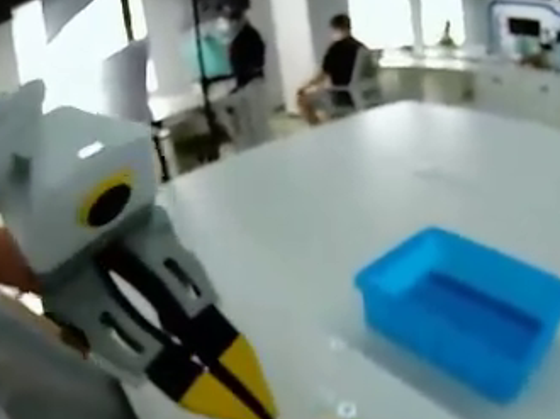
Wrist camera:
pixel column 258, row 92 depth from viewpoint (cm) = 256.8
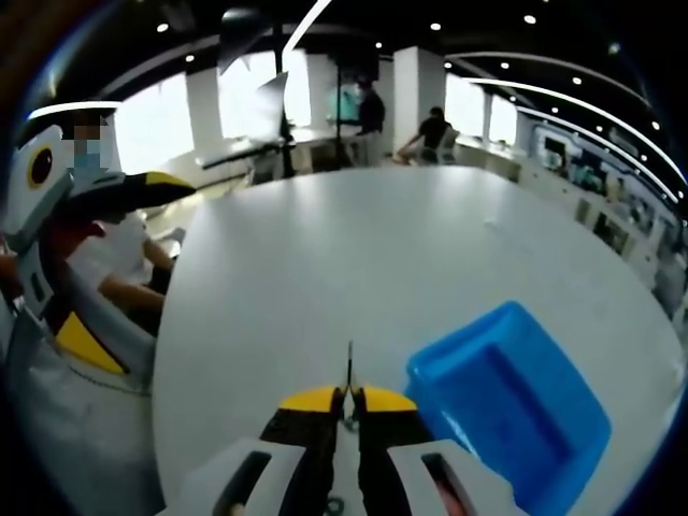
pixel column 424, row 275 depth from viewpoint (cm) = 27.4
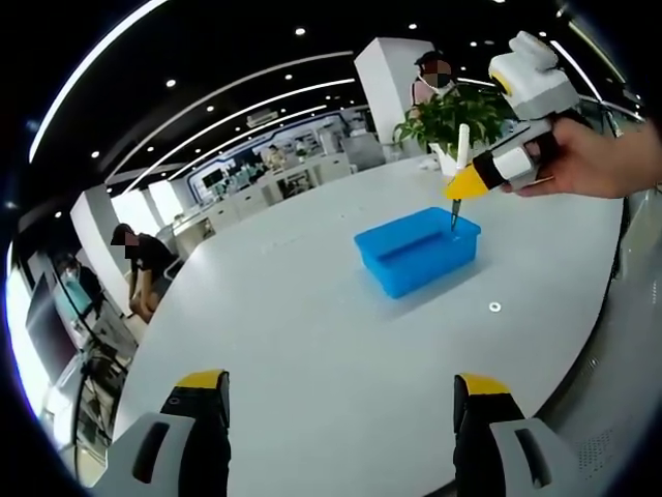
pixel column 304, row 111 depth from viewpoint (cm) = 418.4
